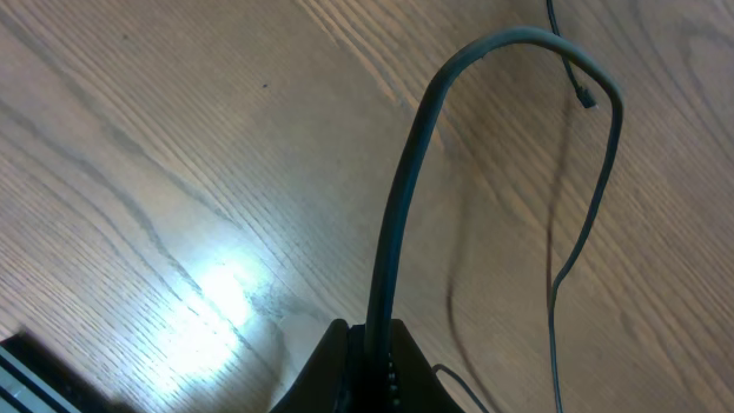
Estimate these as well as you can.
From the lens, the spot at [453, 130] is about 36 centimetres away.
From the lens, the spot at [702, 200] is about 37 centimetres away.
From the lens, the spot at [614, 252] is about 37 centimetres away.
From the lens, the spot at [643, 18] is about 36 centimetres away.
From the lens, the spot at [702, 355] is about 38 centimetres away.
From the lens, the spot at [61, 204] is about 34 centimetres away.
